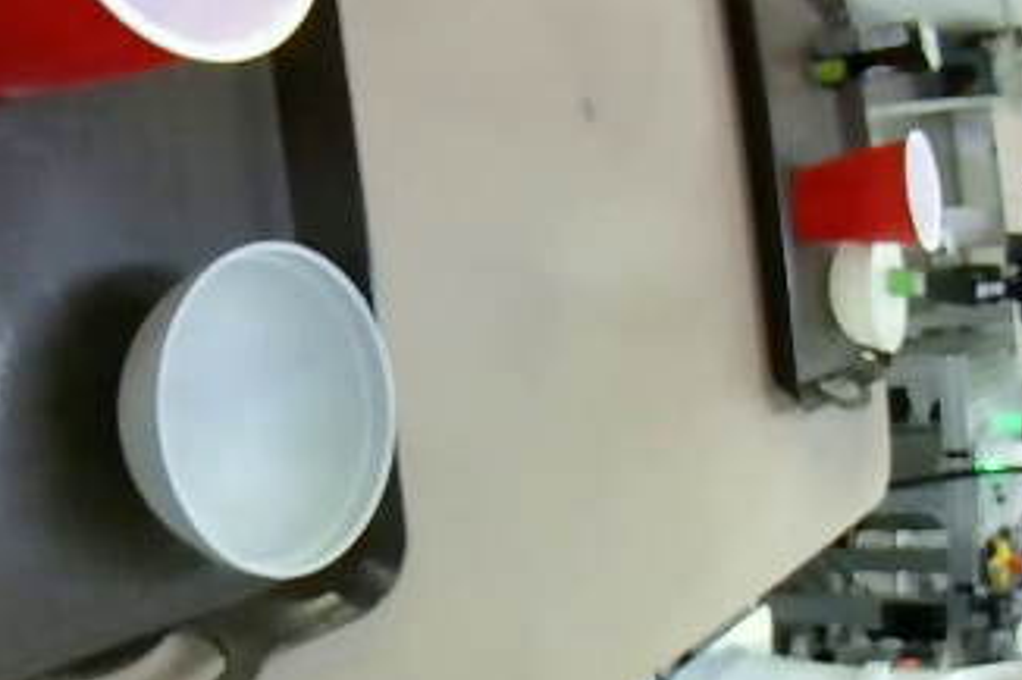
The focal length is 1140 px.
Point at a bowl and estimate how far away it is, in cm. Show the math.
Pixel: (255, 377)
Edges: (257, 242), (257, 575)
Size in pixels = 575 − 242 = 333 px
Physical size ≈ 11.6 cm
Distance from the camera = focal length × physical size ÷ size in pixels = 1140 × 11.6 ÷ 333 = 39.7 cm
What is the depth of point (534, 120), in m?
0.630
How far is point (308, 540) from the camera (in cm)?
42.2
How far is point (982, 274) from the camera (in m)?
0.903
